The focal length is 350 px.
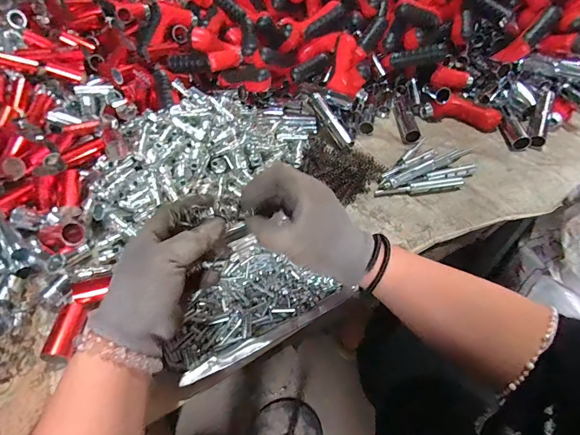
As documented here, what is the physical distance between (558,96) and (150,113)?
761 mm

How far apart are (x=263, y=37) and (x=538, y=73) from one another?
555 millimetres

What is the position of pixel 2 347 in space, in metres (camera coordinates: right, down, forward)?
(-0.329, 0.149, 0.398)

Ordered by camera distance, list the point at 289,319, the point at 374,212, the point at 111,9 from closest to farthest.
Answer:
the point at 289,319 → the point at 374,212 → the point at 111,9

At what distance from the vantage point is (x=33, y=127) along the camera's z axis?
2.066ft

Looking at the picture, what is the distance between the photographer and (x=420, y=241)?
1.609ft

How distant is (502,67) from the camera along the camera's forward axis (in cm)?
68.1

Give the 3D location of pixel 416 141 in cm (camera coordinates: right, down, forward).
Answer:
(23.6, -14.2, 64.8)

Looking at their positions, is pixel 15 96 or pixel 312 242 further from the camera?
pixel 15 96

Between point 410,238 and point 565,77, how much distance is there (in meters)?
0.510

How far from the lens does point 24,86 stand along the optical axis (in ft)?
2.110

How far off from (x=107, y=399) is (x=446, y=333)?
29.5 centimetres

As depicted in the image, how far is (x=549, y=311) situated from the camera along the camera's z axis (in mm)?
326

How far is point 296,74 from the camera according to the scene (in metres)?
0.723

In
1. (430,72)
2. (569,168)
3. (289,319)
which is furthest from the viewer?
(430,72)

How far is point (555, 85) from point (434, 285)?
62.1 cm

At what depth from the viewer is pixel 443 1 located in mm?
736

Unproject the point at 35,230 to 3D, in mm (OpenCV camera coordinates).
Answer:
(-365, 18, 498)

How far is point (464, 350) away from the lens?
0.335 metres

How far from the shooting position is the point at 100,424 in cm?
24.0

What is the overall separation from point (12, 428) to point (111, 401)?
0.210 meters

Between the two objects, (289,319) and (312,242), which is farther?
(289,319)

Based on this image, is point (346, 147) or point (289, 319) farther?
point (346, 147)
